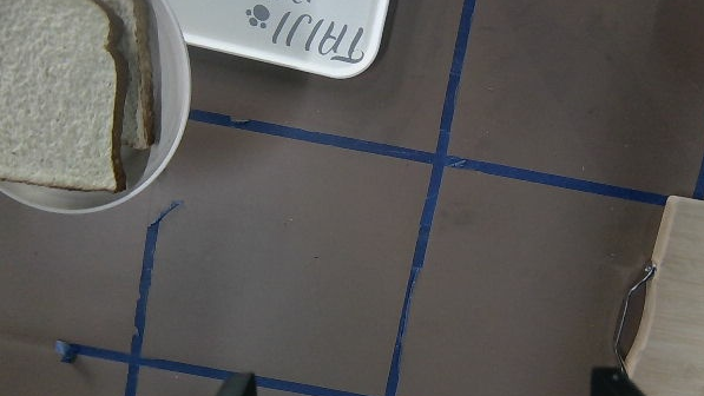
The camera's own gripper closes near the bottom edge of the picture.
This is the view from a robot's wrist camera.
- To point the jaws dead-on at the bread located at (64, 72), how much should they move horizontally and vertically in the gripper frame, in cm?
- 20.9 cm left and 10.7 cm up
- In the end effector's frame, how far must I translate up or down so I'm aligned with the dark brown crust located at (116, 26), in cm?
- 13.6 cm up
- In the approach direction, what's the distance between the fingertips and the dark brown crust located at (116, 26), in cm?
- 19.7 cm
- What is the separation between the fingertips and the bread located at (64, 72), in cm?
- 30.3 cm
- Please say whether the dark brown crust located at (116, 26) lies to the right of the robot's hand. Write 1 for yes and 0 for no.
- 0
